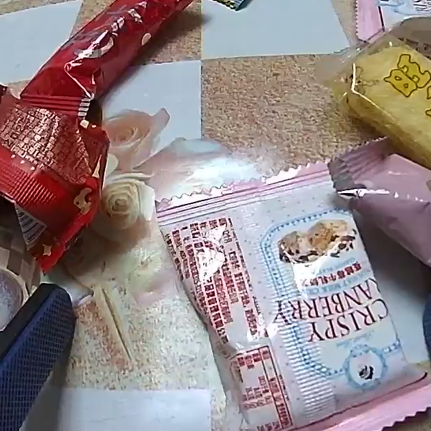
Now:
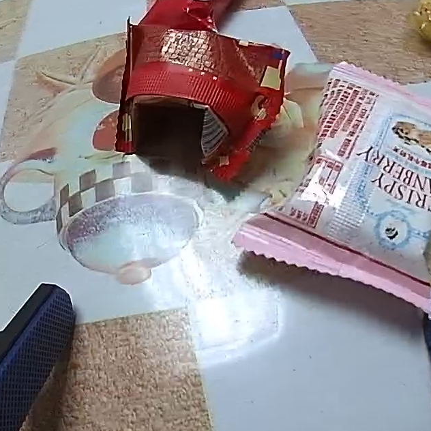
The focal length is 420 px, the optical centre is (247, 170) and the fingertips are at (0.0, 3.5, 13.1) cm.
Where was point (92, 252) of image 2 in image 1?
out of view
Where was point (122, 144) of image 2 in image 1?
out of view
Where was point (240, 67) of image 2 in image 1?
[72, 154]
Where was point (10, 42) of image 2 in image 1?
out of view
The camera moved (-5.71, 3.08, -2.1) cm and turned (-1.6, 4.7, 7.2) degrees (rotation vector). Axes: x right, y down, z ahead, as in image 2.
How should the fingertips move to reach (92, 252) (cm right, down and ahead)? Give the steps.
Same point in image 1: out of view, so can't triangulate
Depth by eye ≈ 11.9 cm
Right of the camera ≈ -4.7 cm
Down from the camera ≈ 2.5 cm
From the fingertips = (right, down, depth) - fingertips = (-4.7, 2.5, 11.9) - (0.0, 3.5, 13.1) = (-4.7, -1.0, -1.2) cm
Between the fingers? maybe
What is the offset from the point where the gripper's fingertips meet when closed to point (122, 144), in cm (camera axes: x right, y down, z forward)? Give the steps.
Same point in image 1: out of view, so can't triangulate
Depth by eye ≈ 13.7 cm
Right of the camera = (x - centre x) · depth / focal length = (122 - 247) · 13.7 / 420 = -4.1 cm
Down from the camera = (y - centre y) · depth / focal length = (144 - 170) · 13.7 / 420 = -0.8 cm
From the fingertips = (right, down, depth) - fingertips = (-4.1, -0.8, 13.7) - (0.0, 3.5, 13.1) = (-4.1, -4.3, 0.6) cm
Between the fingers? no
